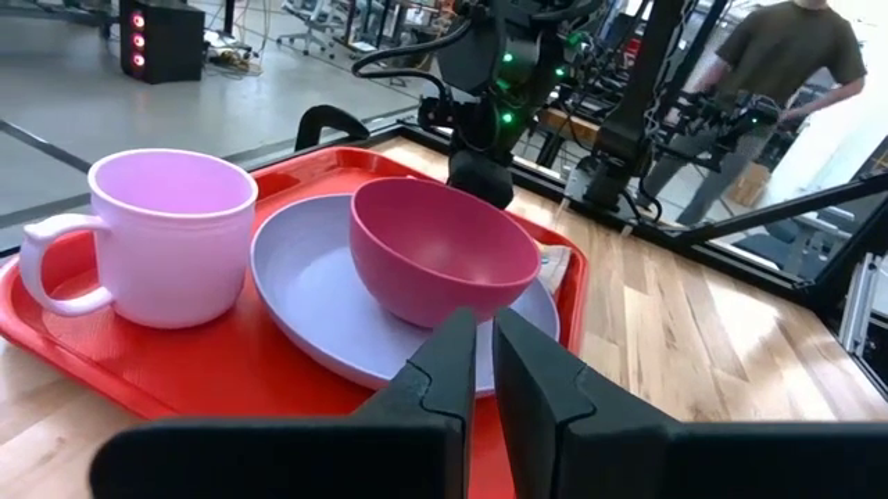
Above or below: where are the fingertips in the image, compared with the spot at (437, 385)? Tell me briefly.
In the image, the fingertips are above the spot at (437, 385).
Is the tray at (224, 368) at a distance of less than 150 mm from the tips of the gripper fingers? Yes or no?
no
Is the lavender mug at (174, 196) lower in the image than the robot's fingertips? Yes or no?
No.
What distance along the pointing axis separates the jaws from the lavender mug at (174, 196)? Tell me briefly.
It's 200 mm.
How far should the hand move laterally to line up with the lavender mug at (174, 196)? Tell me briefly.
It's 195 mm to the left.
